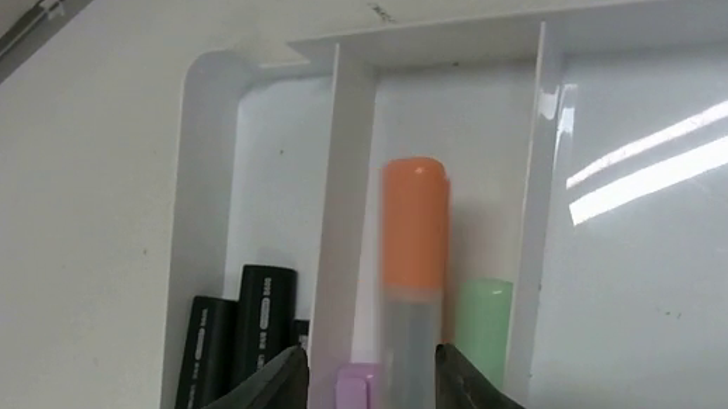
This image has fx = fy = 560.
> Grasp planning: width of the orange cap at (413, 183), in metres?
About 0.024m.
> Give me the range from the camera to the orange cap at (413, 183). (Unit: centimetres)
Around 19.4cm.
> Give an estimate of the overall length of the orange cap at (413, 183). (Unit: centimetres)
Somewhere around 4.6cm.
